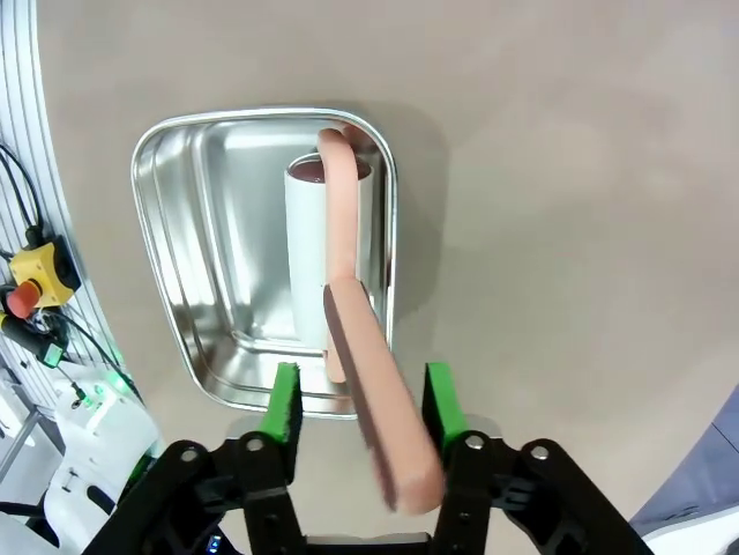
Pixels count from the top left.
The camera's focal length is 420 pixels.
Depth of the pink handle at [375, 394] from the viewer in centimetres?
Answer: Roughly 12.7 cm from the viewpoint.
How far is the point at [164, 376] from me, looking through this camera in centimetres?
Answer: I'd estimate 33.7 cm.
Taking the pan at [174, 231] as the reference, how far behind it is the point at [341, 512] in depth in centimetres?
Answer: Roughly 22.7 cm farther from the camera.
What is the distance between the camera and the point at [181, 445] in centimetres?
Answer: It's 9.7 cm away.
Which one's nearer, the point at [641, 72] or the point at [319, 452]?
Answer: The point at [641, 72], it seems.
